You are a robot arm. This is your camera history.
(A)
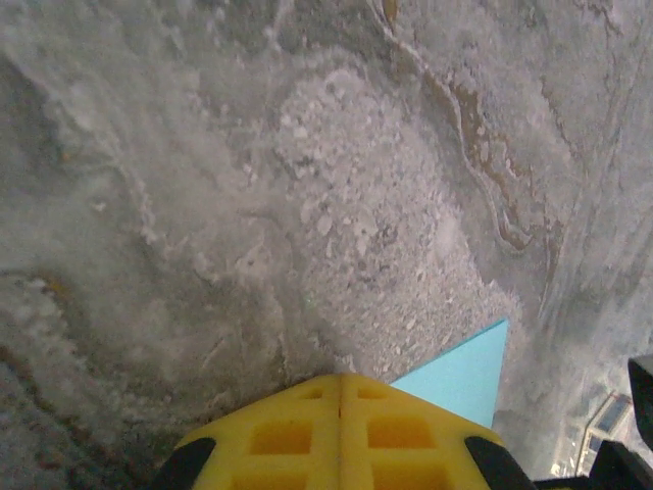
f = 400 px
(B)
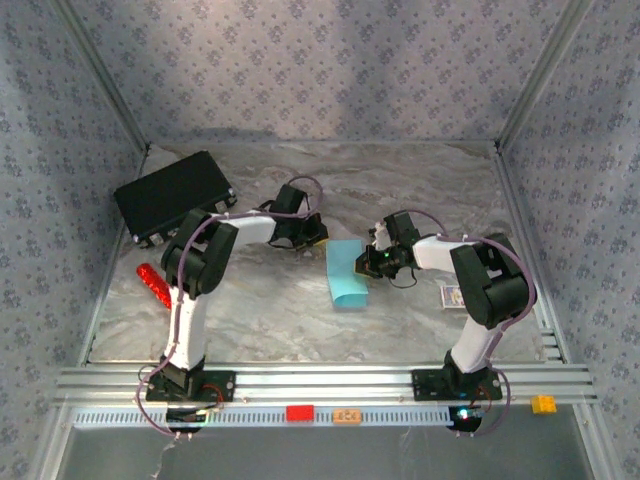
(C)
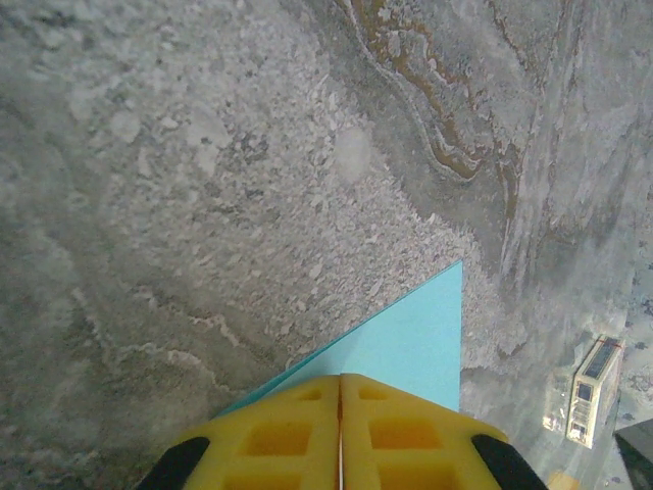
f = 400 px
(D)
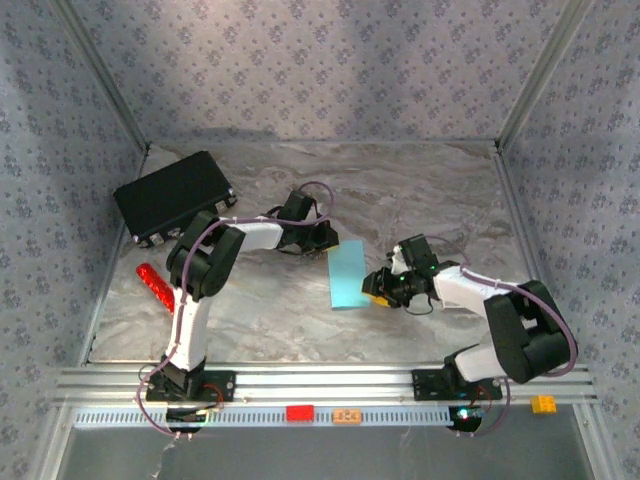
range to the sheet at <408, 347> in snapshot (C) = 11.8 cm.
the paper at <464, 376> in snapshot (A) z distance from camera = 14.2 cm.
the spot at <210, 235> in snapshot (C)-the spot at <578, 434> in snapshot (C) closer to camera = The spot at <210, 235> in snapshot (C).
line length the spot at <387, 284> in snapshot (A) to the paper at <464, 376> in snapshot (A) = 6.5 cm.
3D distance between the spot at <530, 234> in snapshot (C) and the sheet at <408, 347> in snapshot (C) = 9.9 cm.
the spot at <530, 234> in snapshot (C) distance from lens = 18.1 cm.
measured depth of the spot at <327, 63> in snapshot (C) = 7.9 cm.
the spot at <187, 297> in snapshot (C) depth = 6.6 cm.
